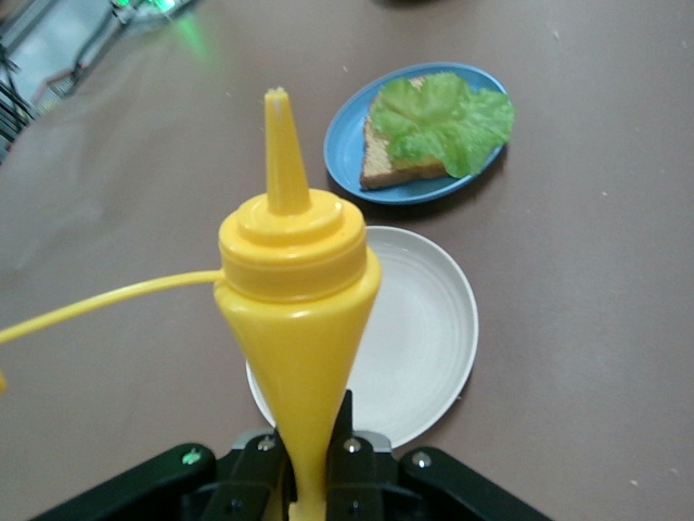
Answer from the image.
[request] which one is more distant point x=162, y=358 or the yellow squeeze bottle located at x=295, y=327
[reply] point x=162, y=358
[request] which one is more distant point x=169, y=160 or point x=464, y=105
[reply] point x=169, y=160
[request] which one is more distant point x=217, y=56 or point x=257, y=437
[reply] point x=217, y=56
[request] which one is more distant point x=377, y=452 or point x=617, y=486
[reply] point x=617, y=486
